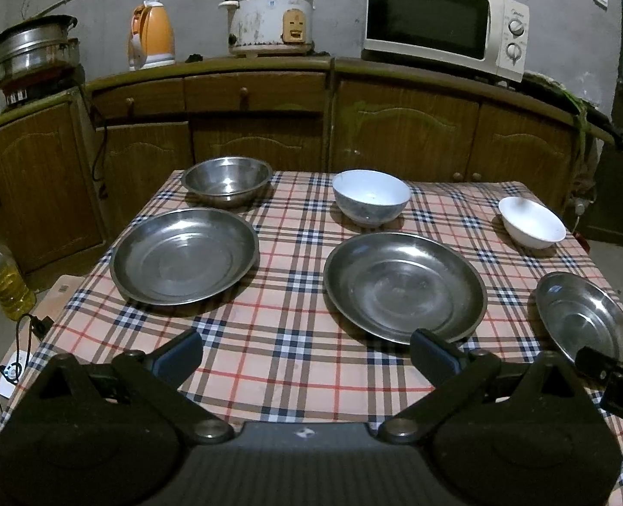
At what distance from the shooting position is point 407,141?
768 mm

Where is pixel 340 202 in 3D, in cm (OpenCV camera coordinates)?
(4.5, -7.8, 48.9)

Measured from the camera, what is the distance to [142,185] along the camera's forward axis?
3.009 feet

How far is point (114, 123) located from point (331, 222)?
30.97 inches

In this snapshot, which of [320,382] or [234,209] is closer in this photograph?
[320,382]

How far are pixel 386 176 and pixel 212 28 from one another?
105.3cm

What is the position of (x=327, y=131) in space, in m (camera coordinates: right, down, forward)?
(0.042, -0.312, 0.788)

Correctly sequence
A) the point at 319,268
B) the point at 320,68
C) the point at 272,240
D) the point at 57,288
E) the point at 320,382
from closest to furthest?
the point at 320,382, the point at 319,268, the point at 272,240, the point at 57,288, the point at 320,68

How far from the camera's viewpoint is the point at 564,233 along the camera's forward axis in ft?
1.55

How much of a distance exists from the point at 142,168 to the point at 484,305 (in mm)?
965

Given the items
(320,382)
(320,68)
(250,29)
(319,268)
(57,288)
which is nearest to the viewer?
(320,382)

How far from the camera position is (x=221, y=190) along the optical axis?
59.9 cm

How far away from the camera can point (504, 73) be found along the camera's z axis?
0.67 metres

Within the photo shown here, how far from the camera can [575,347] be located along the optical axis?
321mm

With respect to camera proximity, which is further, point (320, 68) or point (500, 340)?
point (320, 68)

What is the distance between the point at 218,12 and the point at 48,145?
815 mm

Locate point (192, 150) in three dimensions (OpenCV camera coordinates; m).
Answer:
(-0.342, -0.295, 0.850)

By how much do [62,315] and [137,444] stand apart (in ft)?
1.31

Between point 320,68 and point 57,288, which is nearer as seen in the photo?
point 57,288

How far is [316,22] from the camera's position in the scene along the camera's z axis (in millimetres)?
992

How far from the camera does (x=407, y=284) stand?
420 millimetres

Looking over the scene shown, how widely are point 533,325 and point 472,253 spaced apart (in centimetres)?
17.0

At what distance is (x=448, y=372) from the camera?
10.3 cm
